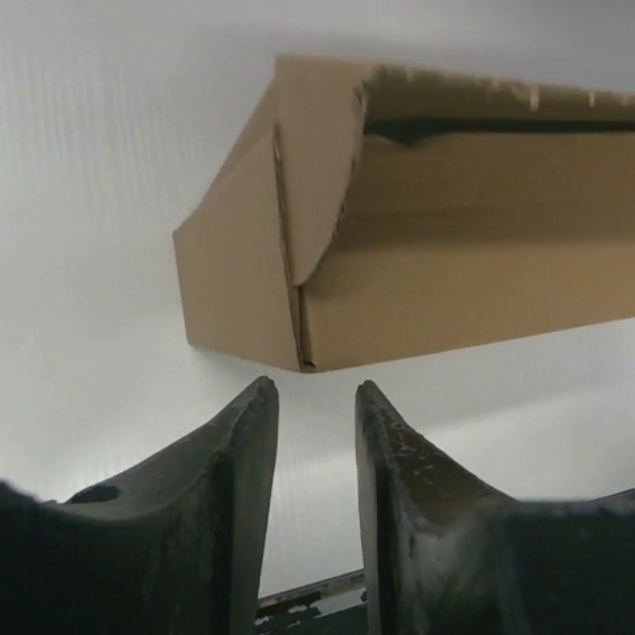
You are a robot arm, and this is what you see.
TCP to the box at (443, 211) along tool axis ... 3.5 centimetres
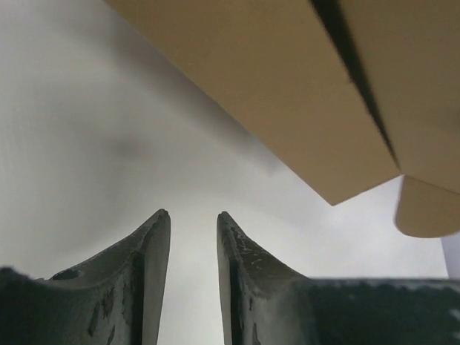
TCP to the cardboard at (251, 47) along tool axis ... 5.2 centimetres
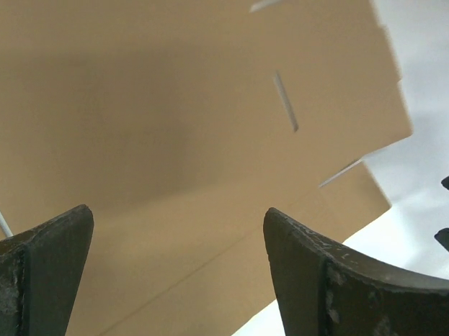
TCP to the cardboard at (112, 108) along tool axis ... 10.0 centimetres
